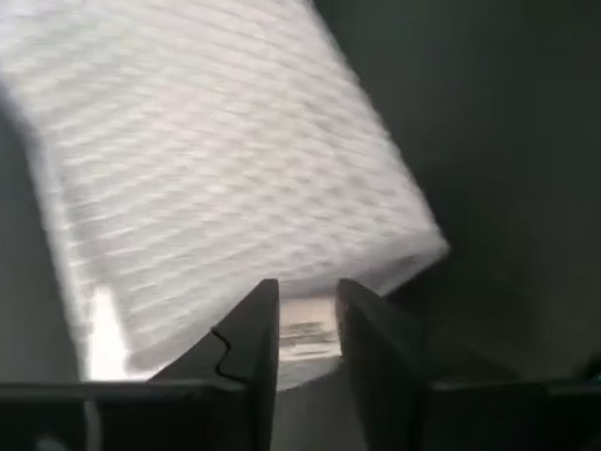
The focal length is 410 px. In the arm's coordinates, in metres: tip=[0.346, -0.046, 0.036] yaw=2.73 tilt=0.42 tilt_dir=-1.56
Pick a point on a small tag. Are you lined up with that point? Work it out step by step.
Small tag: at (306, 337)
Where the gripper would land: (318, 287)
Offset right in the picture: about -0.004 m
Offset up in the picture: about -0.018 m
Picture right, in the arm's axes = (cos(yaw), sin(yaw)) = (cos(2.73), sin(2.73)) = (-0.916, 0.400)
Picture up, in the arm's axes = (-sin(yaw), cos(yaw)) = (-0.400, -0.916)
Move = offset right * picture right + offset up * picture up = -0.004 * (-0.916, 0.400) + (-0.018) * (-0.400, -0.916) = (0.011, 0.015) m
Goal = tip + move = (0.346, -0.046) + (0.011, 0.015) = (0.357, -0.031) m
Length of the move = sqrt(0.011^2 + 0.015^2) = 0.019 m
Lined up (within 0.02 m)? 0.019 < 0.02, so yes
